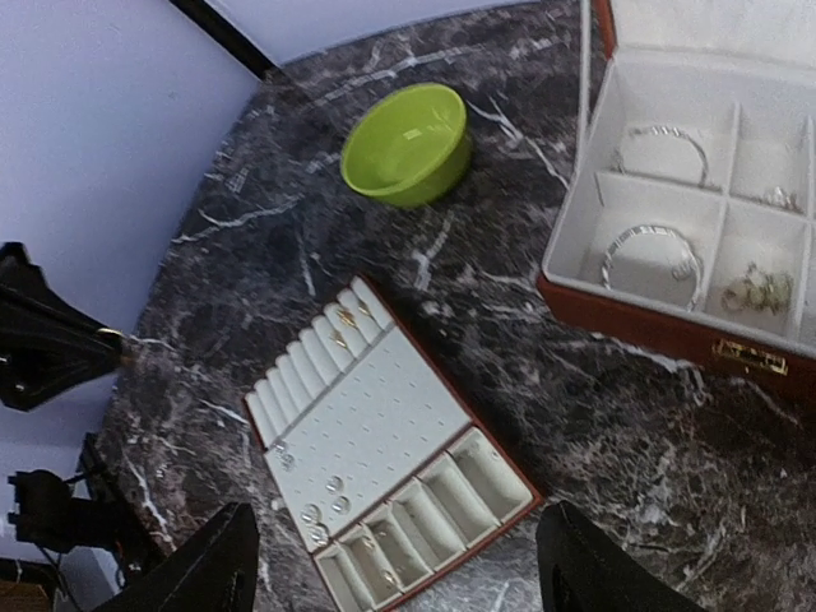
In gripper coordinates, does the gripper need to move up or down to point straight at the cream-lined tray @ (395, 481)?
The gripper should go down.
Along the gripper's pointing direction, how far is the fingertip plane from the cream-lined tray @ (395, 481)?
About 12.1 cm, forward only.
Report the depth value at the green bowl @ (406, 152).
Estimated at 37.9 cm.
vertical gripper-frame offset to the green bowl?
Target offset 5.0 cm up.
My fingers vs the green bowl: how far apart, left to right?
Best guess: 0.7 cm right.
